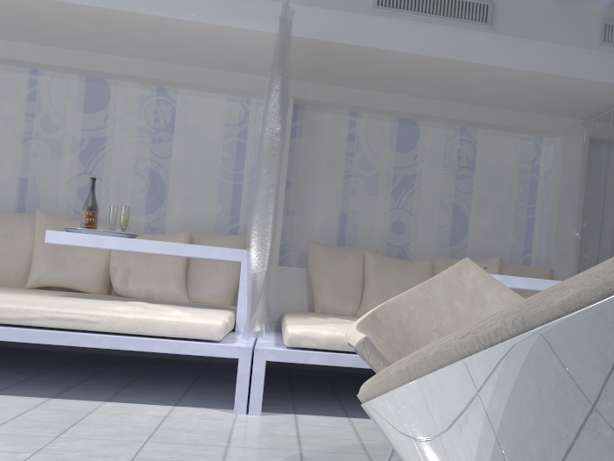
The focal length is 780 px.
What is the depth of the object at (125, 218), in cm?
425.8
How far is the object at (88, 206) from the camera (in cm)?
426.6
